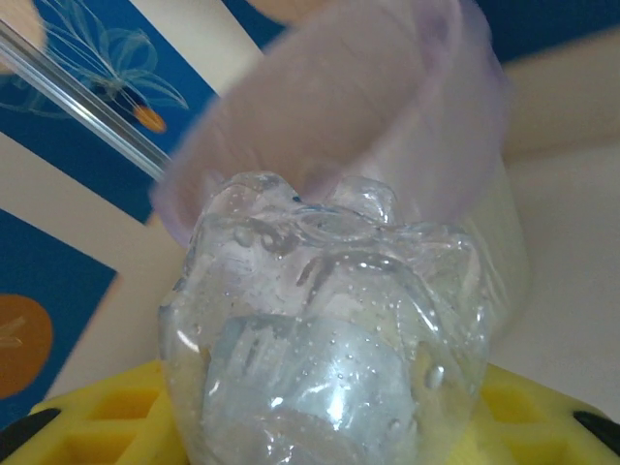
**How much farther from the viewer is pixel 612,130 than pixel 442,419 (inches)? Tell me briefly.**
Roughly 14.9 inches.

**Pick the farther one: pixel 113,307 or pixel 317,222. Answer in a sentence.**
My answer is pixel 113,307.

**how much deeper in the frame is pixel 360,105 than pixel 201,449
[inches] Answer in a sentence.**
It's 14.4 inches deeper.

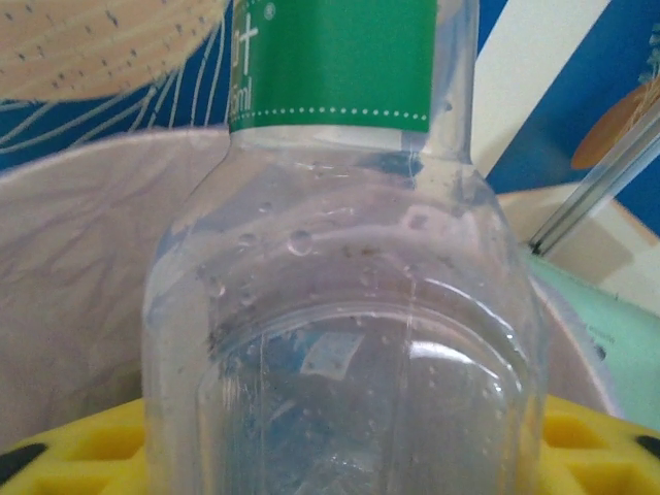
**How much farther from the viewer is pixel 602,117 than pixel 592,396 (inches)? Tell me briefly.**
Roughly 13.7 inches.

**Pick the farther one: pixel 580,17 or pixel 30,175. Answer in a sentence.**
My answer is pixel 580,17.

